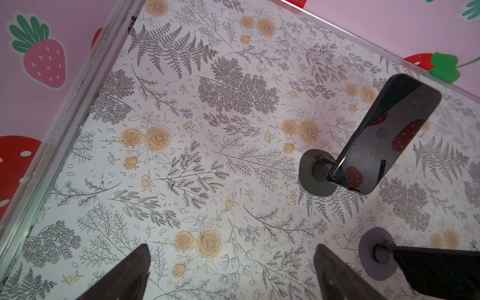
Side to side, the width of the phone at x=407, y=101 is about 7.0 centimeters.
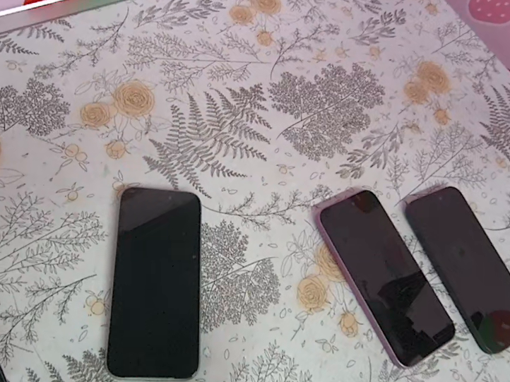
Side to side, the width of the dark phone at x=153, y=303 is about 6.6 centimeters.
